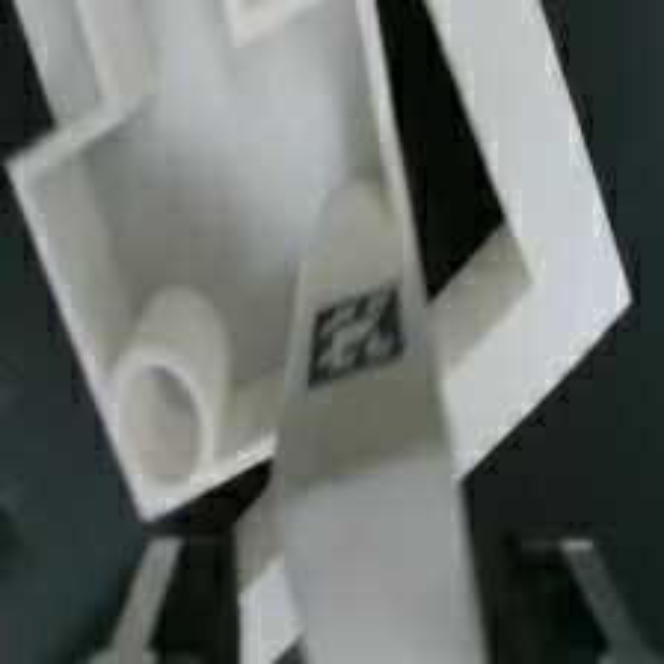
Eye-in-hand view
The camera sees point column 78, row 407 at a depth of seven inches.
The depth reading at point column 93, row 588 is eight inches.
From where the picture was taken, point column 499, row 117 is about five inches away.
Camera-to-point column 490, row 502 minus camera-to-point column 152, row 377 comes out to one inch.
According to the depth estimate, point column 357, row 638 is three inches from the camera.
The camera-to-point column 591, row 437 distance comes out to seven inches.
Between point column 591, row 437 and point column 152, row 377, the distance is six inches.
